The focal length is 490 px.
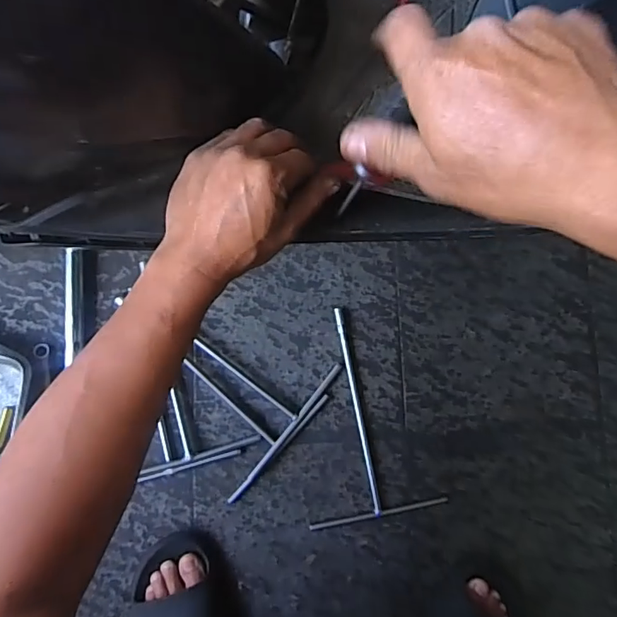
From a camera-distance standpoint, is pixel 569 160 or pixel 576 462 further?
pixel 576 462

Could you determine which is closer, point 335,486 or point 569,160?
point 569,160

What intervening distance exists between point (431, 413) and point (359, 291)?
0.204 metres

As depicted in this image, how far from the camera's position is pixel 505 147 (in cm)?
19.9

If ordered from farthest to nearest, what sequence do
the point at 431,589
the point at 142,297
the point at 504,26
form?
the point at 431,589 → the point at 142,297 → the point at 504,26

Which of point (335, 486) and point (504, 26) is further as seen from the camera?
point (335, 486)

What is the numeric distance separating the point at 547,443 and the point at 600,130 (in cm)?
63.1

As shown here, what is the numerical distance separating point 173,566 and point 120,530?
0.089m

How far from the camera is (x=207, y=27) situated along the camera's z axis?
304 mm

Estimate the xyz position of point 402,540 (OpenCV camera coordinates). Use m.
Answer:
(0.130, 0.322, 0.678)

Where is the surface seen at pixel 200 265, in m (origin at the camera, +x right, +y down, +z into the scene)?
(-0.075, -0.030, 0.341)

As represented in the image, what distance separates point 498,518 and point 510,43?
65.6 centimetres

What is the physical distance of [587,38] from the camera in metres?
0.203

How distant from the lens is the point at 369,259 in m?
0.725

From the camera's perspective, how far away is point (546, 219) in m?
0.203

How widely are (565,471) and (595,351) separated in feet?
0.599

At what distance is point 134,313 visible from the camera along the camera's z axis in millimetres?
334

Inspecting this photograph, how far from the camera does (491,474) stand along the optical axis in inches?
27.41

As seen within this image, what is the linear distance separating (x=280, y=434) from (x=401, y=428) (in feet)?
0.566

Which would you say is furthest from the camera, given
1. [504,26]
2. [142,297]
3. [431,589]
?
[431,589]

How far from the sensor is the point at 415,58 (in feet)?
0.728

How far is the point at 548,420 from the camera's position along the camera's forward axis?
0.709 meters

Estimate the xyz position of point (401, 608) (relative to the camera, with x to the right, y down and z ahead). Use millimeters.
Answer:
(125, 404, 660)
